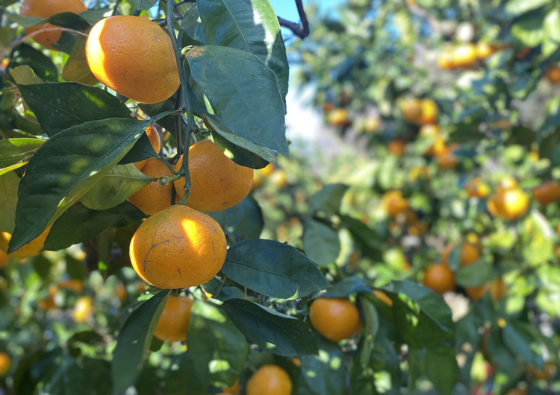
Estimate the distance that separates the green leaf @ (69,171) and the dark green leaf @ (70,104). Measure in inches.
Estimated: 2.3 inches.

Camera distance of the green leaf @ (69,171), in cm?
34.1 centimetres.

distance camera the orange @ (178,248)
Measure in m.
That's 0.340 metres.

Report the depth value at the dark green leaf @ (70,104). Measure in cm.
Around 37.1 centimetres.

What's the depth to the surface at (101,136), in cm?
Roughly 34.9 centimetres.

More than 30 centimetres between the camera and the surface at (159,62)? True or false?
true

